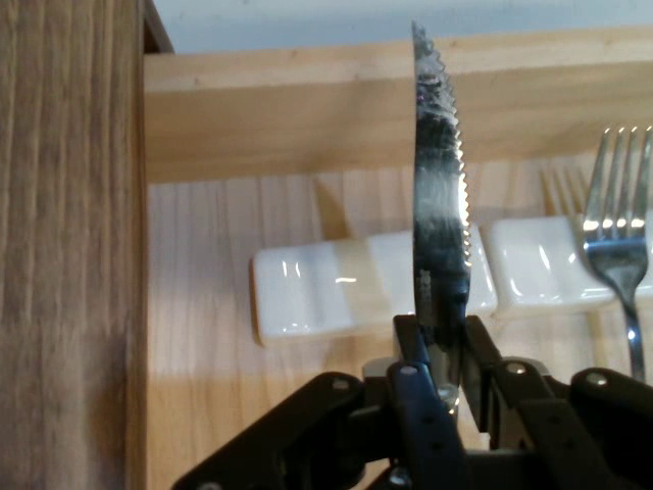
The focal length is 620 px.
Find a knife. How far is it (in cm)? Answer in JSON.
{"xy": [441, 234], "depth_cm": 16.3}
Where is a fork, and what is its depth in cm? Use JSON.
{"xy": [613, 224], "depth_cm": 27.1}
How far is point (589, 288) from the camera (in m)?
0.270
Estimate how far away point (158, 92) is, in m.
0.219
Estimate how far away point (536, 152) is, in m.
0.300
